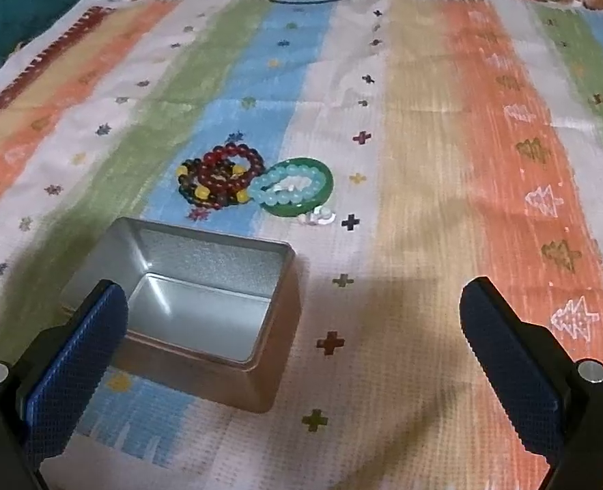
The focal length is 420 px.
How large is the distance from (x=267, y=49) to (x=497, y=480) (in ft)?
1.95

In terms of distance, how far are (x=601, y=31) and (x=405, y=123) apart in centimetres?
52.3

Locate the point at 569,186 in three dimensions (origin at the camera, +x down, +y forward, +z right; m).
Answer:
(-0.048, 0.360, 0.270)

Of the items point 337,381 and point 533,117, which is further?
point 533,117

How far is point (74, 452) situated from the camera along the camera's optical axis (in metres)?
0.23

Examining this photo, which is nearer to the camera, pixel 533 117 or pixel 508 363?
pixel 508 363

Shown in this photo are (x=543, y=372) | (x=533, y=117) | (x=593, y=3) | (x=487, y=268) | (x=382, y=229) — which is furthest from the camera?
(x=593, y=3)

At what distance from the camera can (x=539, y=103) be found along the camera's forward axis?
0.44m

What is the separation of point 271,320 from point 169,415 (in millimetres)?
101

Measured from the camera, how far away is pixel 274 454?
0.23 meters

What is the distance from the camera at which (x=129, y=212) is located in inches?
15.19

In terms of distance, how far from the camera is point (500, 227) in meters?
0.34

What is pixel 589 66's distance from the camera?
49.4cm

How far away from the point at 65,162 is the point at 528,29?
0.74 meters

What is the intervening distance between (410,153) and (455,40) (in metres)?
0.29

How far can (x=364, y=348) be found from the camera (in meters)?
0.28

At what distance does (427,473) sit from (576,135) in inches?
15.78

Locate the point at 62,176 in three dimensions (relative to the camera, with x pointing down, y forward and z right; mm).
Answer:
(-70, 430, -279)

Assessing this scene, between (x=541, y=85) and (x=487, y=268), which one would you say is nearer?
(x=487, y=268)

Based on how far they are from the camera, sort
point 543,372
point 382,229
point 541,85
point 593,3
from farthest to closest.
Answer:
point 593,3
point 541,85
point 382,229
point 543,372

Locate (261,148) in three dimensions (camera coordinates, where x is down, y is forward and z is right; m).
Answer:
(-0.102, 0.437, -0.043)

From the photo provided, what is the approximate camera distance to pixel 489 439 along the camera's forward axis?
0.740ft

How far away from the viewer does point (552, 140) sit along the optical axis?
0.40m
